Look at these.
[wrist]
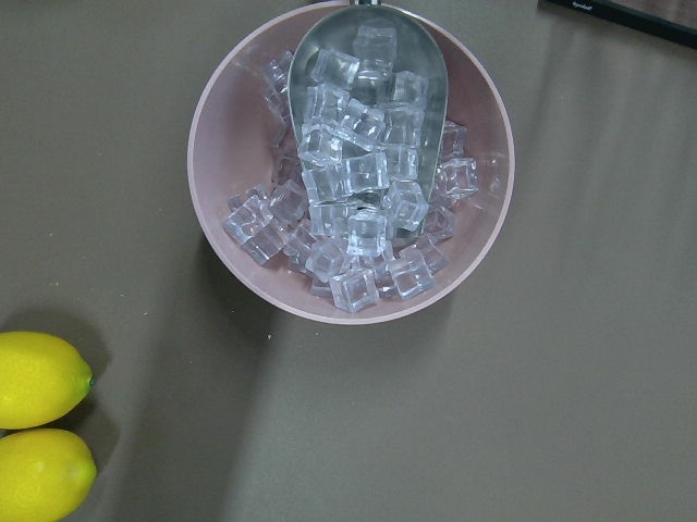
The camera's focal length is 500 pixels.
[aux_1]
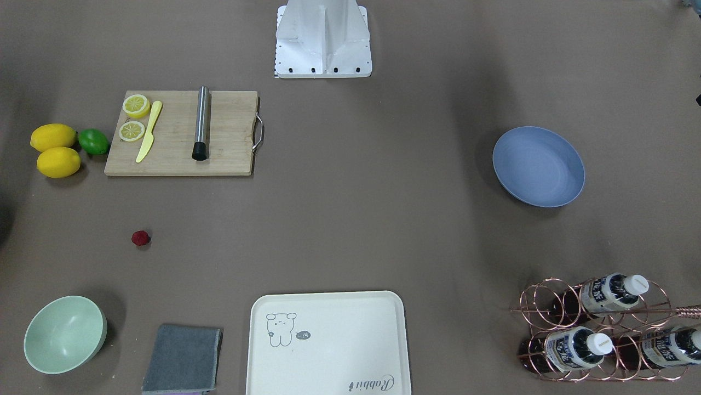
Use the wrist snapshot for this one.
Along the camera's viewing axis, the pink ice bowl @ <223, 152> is 33.6 cm out.
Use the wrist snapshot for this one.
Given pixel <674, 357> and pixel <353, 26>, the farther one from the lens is pixel <674, 357>.
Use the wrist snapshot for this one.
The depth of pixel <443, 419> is 39.4 cm.
